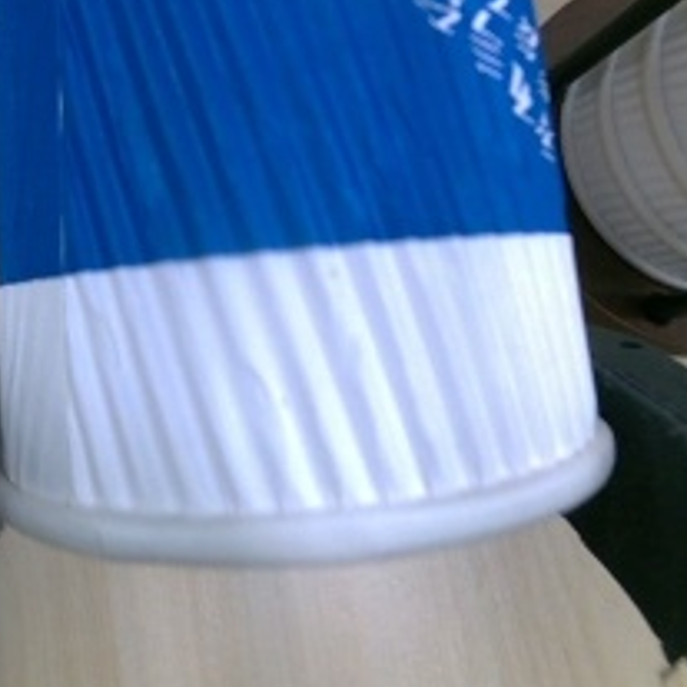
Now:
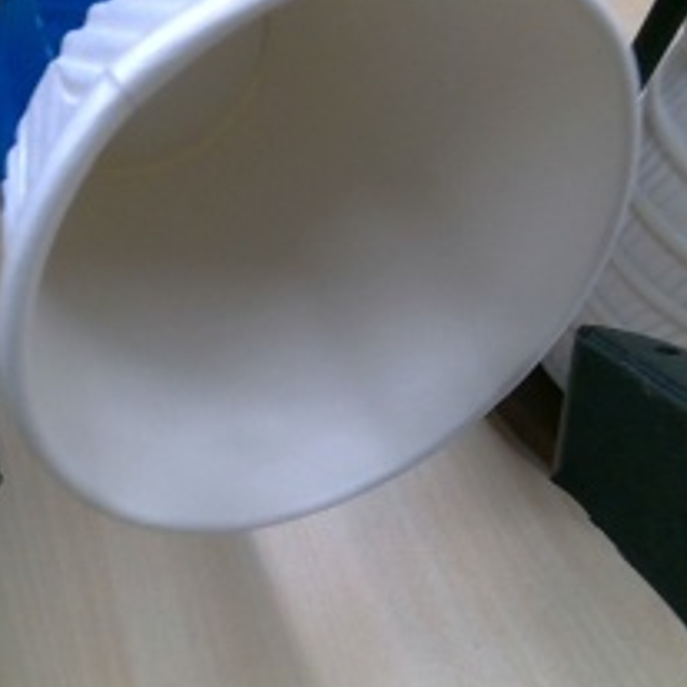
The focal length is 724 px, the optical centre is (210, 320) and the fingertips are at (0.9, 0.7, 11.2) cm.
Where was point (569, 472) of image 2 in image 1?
[617, 408]
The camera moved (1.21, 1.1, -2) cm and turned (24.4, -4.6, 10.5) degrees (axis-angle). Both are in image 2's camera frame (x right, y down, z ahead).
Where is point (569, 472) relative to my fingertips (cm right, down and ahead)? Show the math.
Same point in image 1: (617, 408)
Lens distortion: small
With the camera's turn undone = (617, 408) rotated by (-24.4, 4.6, -10.5) degrees = (805, 669)
Disparity in x = 805 - 569 = 236 px
Pixels from centre = 805 - 210 = 595 px
Depth = (focal length * move right - pixels from centre * move ahead) / disparity = (724 * 1.21 - 595 * (-2)) / 236 = (876.04 - (-1190)) / 236 = 2066.04 / 236 = 8.8 cm
Right of the camera = (x - centre x) * depth / focal length = (569 - 210) * 8.8 / 724 = 4.4 cm
Down from the camera = (y - centre y) * depth / focal length = (472 - 320) * 8.8 / 724 = 1.8 cm
From the fingertips = (right, down, depth) - fingertips = (4.4, 1.8, 8.8) - (0.9, 0.7, 11.2) = (3.5, 1.1, -2.4) cm
Between the fingers? maybe
